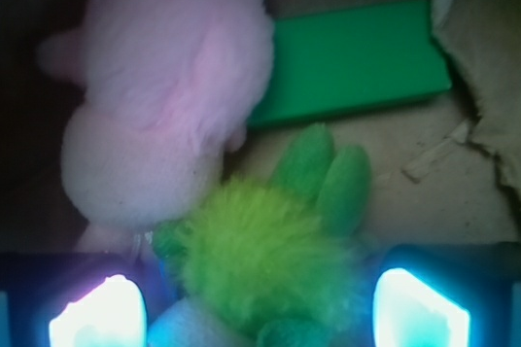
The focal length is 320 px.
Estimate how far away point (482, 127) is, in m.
0.094
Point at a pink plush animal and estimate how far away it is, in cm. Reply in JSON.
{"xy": [168, 54], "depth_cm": 6.6}
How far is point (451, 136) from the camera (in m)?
0.101
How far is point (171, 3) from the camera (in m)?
0.065
